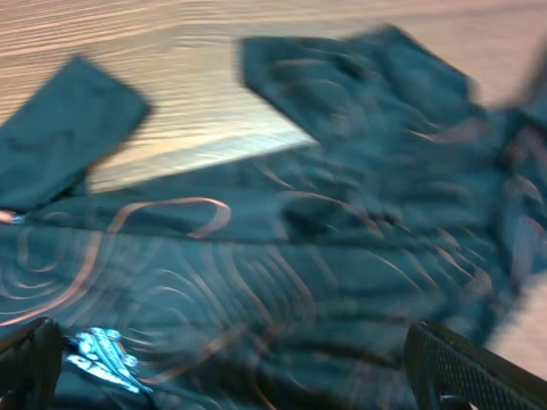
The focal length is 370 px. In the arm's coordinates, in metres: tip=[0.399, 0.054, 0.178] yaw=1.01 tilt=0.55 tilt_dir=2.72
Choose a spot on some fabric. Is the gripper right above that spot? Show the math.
Fabric: at (262, 263)
Where the gripper would land: (255, 279)
Gap right in the picture ~ 0.005 m
Gap up in the picture ~ 0.011 m
Picture right, in the arm's axes = (cos(yaw), sin(yaw)) = (cos(1.01), sin(1.01)) = (0.532, 0.847)
Picture up, in the arm's axes = (-sin(yaw), cos(yaw)) = (-0.847, 0.532)
Move = gap right * picture right + gap up * picture up = 0.005 * (0.532, 0.847) + 0.011 * (-0.847, 0.532) = (-0.007, 0.010) m
Target = tip + move = (0.399, 0.054) + (-0.007, 0.010) = (0.392, 0.064) m
Length of the move = sqrt((-0.007)**2 + 0.010**2) = 0.012 m
Lined up (within 0.02 m)? 0.012 < 0.02, so yes
